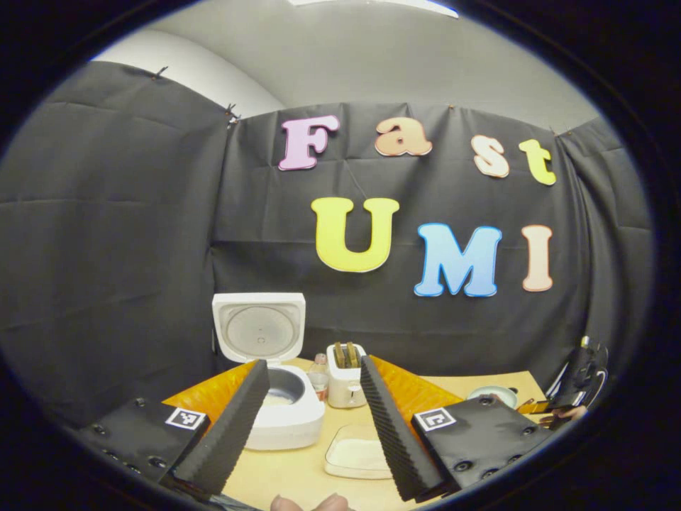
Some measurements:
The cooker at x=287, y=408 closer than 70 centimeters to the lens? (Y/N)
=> Y.
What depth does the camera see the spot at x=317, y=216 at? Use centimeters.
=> Roughly 94.1 centimeters.
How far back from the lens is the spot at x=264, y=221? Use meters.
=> Roughly 0.988 meters.
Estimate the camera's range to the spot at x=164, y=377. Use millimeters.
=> Roughly 629 millimeters.
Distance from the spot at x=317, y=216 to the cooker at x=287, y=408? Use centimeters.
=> Roughly 79.8 centimeters.
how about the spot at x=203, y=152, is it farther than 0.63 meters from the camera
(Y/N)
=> Y.
